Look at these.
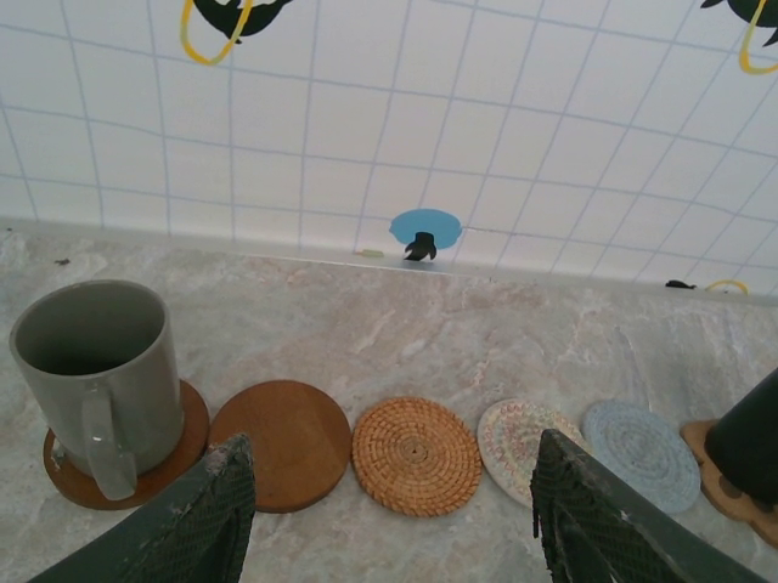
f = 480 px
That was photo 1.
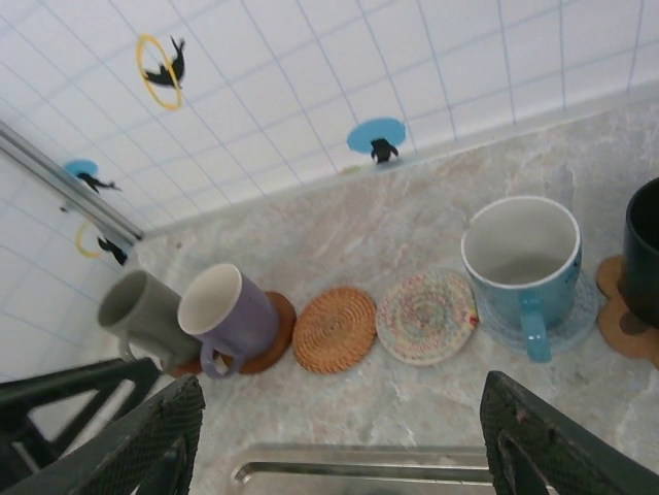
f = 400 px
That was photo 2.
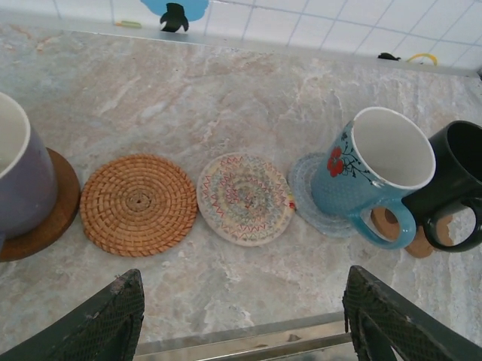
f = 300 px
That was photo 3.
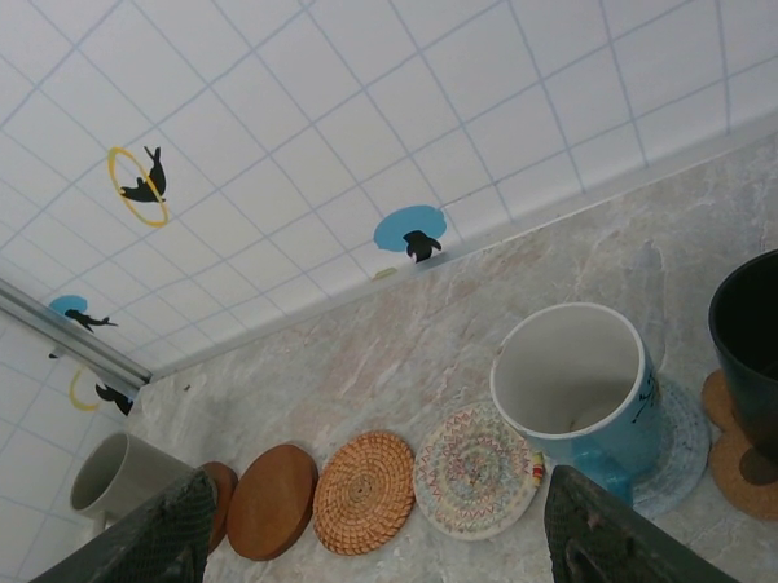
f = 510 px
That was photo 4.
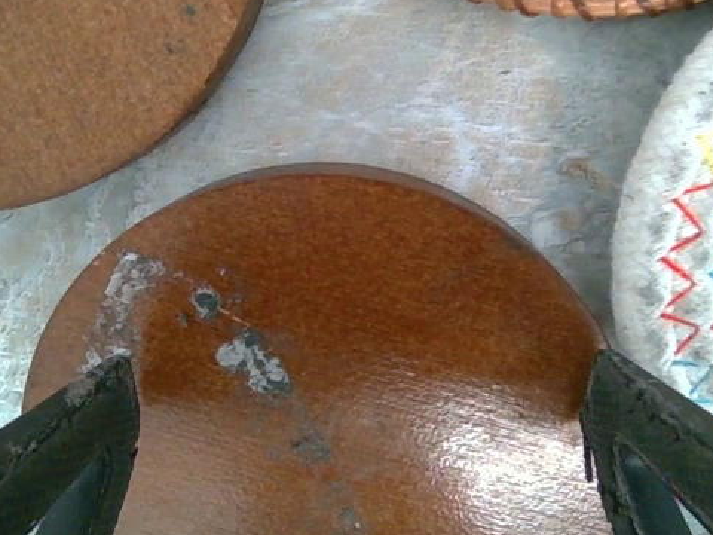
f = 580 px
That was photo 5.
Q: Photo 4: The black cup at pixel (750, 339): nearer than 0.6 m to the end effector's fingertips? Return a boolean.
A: true
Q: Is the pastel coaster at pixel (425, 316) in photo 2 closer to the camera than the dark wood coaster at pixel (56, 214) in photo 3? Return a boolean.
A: false
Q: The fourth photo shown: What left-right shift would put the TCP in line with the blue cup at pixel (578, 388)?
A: 0.132 m to the right
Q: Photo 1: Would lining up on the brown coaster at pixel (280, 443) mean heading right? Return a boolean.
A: false
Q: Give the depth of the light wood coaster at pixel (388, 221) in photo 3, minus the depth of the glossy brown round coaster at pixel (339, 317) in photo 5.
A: 0.242 m
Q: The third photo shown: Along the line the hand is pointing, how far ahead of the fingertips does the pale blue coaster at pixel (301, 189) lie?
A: approx. 0.221 m
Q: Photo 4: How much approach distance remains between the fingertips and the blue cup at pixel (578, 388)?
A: approx. 0.206 m
